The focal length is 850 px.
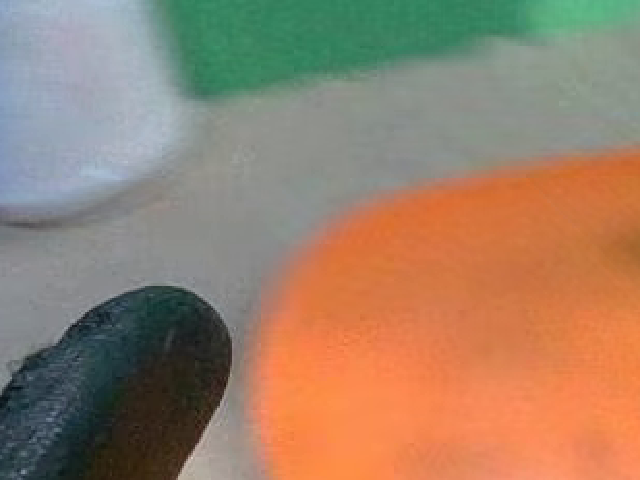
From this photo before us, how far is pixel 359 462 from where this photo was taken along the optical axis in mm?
233

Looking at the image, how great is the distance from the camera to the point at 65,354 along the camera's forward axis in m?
0.081

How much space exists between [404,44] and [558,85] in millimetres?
86

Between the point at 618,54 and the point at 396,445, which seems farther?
the point at 618,54

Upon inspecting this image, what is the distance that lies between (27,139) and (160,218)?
6.2cm

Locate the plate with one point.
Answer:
[560, 425]

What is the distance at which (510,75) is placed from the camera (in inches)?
16.40

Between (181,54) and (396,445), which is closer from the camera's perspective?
(396,445)

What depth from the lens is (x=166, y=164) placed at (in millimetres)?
395

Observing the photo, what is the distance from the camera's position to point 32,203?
374 millimetres

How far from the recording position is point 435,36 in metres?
0.442

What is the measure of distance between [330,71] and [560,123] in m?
0.132

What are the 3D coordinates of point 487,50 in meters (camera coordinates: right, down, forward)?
(0.088, -0.099, 0.441)

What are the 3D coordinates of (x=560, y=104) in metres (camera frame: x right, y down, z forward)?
(0.112, -0.063, 0.388)

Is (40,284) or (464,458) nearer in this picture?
(464,458)

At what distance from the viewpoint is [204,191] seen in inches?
15.27

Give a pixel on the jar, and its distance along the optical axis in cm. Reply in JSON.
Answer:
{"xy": [23, 71], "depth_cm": 34.3}

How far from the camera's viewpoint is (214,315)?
10.3 centimetres

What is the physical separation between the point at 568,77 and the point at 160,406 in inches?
14.28
